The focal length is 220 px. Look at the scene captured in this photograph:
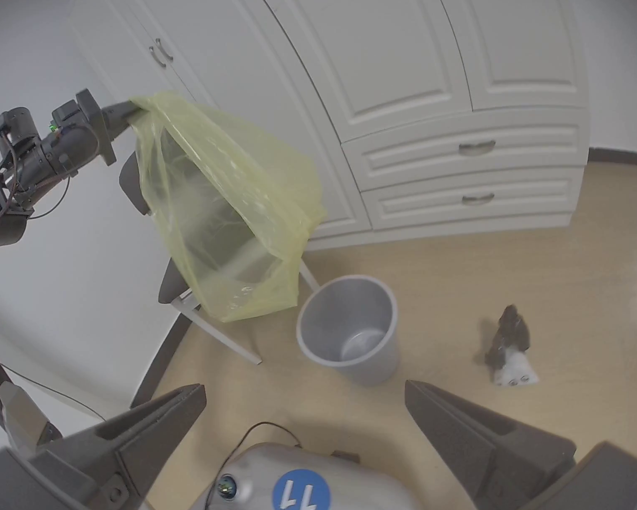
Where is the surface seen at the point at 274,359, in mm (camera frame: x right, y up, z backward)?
(-157, -374, -717)

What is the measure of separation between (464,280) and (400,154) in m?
0.44

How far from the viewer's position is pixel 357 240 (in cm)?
95.3

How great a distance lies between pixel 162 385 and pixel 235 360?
1.714 feet

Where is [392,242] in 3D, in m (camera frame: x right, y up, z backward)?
(0.310, 0.055, -0.900)

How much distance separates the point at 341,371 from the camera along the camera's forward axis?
42.2 cm

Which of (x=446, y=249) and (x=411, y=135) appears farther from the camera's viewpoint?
(x=446, y=249)

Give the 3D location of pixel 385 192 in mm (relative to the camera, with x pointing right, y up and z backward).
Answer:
(235, 220, -740)

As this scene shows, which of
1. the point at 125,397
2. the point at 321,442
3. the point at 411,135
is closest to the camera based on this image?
the point at 321,442

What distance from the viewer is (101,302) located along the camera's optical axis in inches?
27.44

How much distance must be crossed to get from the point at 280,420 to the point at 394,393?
350 mm

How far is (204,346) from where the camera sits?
3.022ft

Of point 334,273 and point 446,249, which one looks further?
point 334,273

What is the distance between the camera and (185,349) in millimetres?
962

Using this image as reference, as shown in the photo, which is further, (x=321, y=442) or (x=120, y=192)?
(x=120, y=192)

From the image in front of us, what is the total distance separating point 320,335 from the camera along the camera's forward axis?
54.6 cm

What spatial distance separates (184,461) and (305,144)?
123.0 centimetres

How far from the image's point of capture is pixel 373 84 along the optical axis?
1.663 ft

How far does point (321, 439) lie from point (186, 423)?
0.59 m

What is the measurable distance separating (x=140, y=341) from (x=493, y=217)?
64.11 inches

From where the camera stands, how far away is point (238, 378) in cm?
71.1

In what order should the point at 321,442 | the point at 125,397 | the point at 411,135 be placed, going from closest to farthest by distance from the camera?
the point at 321,442
the point at 411,135
the point at 125,397

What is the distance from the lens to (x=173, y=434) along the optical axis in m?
0.05
